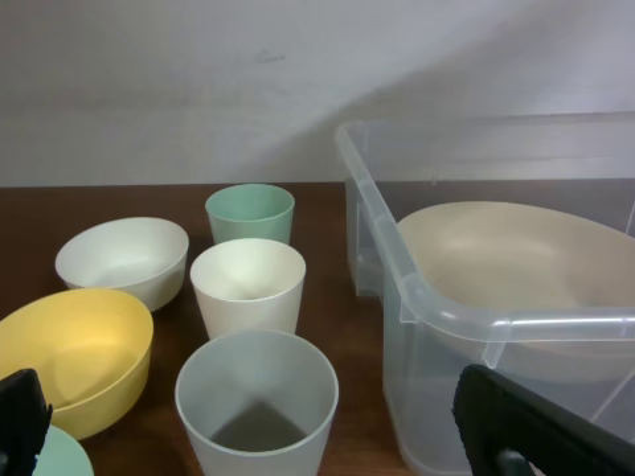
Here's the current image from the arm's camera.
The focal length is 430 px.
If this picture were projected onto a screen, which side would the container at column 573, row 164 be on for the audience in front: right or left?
right
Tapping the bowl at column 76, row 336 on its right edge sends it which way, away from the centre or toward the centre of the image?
away from the centre
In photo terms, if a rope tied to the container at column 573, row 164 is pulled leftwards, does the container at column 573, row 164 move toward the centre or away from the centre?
toward the centre
